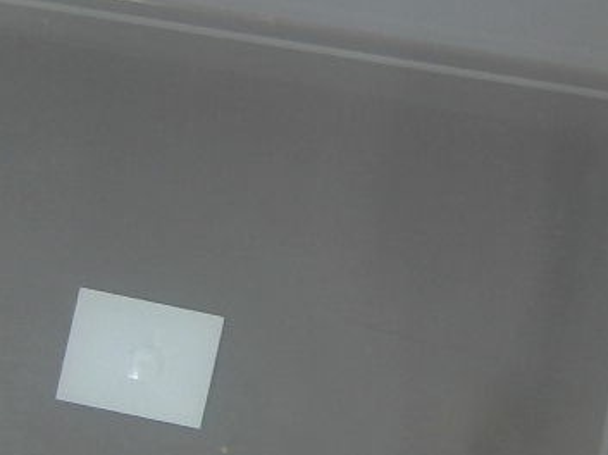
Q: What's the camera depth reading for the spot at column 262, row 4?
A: 247 mm
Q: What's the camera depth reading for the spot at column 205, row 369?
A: 245 mm
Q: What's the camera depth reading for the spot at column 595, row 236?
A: 242 mm
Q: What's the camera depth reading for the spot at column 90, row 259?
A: 249 mm
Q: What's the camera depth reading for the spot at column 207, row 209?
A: 248 mm
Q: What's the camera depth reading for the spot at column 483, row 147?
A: 246 mm
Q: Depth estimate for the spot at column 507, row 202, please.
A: 244 mm
